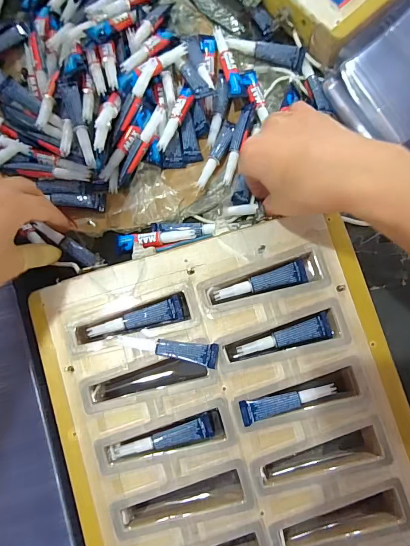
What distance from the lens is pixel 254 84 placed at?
1.164 ft

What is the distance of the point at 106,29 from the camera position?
343mm

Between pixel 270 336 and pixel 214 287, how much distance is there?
0.206ft

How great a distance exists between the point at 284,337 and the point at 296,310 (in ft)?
0.08

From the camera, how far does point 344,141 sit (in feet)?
0.72

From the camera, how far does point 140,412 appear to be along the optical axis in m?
0.27

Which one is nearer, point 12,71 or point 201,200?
point 201,200

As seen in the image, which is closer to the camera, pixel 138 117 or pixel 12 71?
pixel 138 117

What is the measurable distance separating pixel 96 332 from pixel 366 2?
0.39m

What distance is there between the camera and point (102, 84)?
0.33 meters

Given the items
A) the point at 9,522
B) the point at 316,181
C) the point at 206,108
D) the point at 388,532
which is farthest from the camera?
the point at 206,108

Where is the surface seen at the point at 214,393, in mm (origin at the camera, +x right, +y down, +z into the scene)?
(9, 100, 269)

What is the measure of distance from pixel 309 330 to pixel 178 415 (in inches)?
5.02

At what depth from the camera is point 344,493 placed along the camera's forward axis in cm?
24.6

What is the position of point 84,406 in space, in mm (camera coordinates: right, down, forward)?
(-98, 110, 273)

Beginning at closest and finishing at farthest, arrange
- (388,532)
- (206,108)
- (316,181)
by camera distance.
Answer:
(316,181) < (388,532) < (206,108)

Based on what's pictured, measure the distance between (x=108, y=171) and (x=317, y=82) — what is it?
21.7cm

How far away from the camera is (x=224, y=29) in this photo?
0.39 meters

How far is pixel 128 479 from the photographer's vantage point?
258 millimetres

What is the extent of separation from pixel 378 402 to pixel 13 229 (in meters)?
0.31

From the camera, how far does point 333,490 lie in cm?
24.7

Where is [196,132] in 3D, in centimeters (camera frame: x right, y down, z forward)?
(-0.7, -13.4, 35.4)

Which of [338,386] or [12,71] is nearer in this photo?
[338,386]
